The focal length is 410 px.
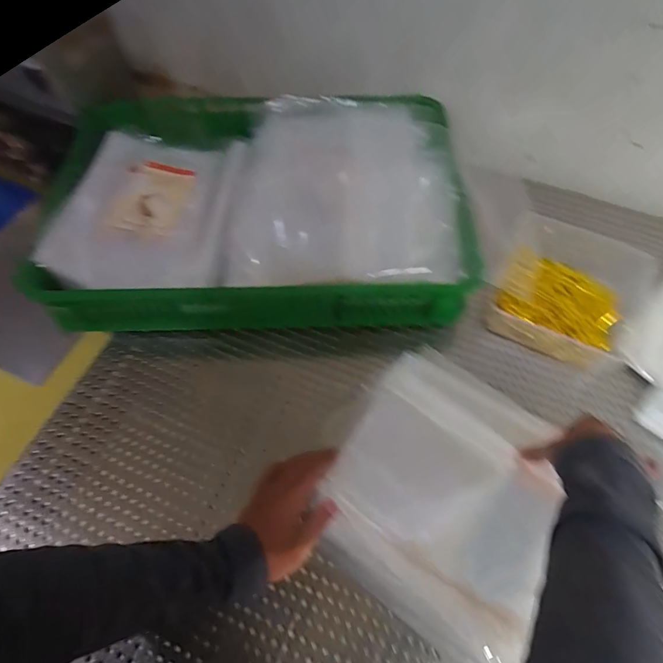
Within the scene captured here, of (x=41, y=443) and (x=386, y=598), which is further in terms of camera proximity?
(x=41, y=443)

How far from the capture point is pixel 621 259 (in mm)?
623

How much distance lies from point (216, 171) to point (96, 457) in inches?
19.49

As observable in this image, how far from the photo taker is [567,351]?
1.878 feet

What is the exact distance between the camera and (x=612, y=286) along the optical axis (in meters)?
0.628

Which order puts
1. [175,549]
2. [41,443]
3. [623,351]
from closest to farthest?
[175,549], [41,443], [623,351]

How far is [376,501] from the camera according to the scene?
0.457 metres

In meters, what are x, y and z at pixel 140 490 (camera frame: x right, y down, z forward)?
(-0.229, 0.191, 0.500)

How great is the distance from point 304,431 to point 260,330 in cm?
15.6

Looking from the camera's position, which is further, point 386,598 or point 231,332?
point 231,332

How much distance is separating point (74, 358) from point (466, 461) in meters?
0.704

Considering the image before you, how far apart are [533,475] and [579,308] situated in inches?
11.02

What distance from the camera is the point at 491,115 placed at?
2.073 feet

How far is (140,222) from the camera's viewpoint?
60.1cm

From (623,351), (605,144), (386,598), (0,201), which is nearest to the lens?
(386,598)

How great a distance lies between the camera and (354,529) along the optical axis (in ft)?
1.449

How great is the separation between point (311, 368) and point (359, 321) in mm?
97

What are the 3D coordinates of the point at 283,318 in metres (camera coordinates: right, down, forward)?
(-0.067, -0.018, 0.576)

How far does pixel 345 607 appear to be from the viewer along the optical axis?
1.476 ft

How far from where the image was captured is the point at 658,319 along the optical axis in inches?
24.38

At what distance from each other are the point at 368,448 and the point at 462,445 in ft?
0.356

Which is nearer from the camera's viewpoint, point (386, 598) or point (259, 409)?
point (386, 598)

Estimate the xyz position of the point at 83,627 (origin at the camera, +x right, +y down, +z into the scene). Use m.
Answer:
(-0.195, 0.233, 0.328)
